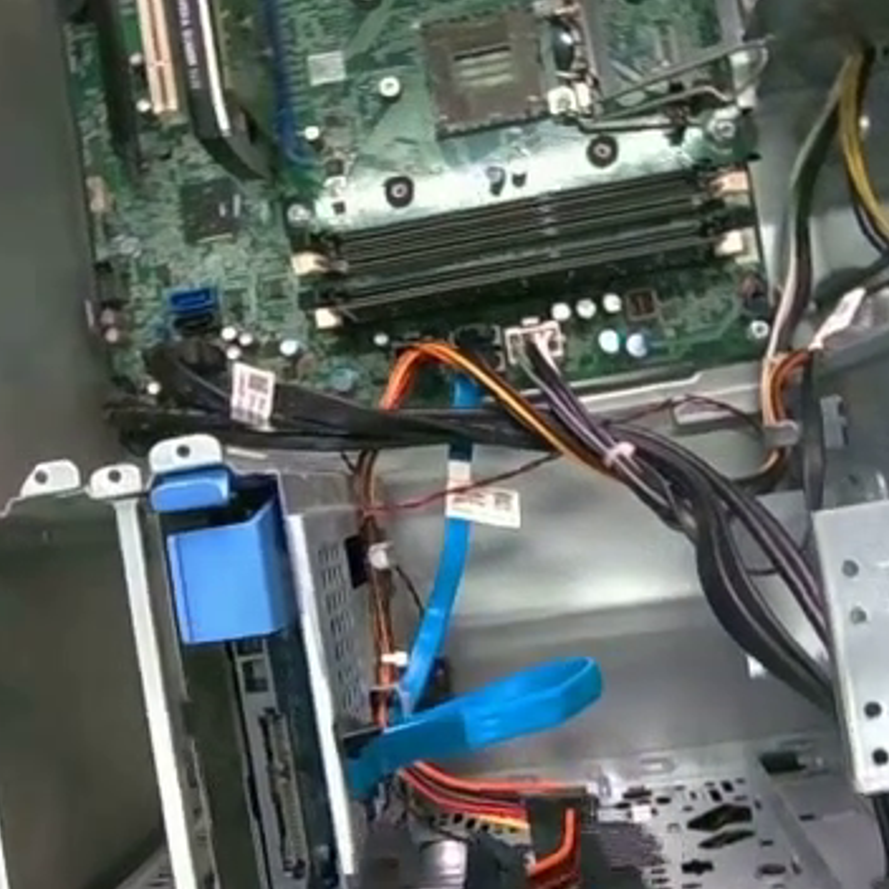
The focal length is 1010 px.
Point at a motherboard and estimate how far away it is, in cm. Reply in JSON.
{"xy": [397, 104], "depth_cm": 37.1}
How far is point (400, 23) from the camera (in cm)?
37.0
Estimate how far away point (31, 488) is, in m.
0.239
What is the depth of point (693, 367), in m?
0.364
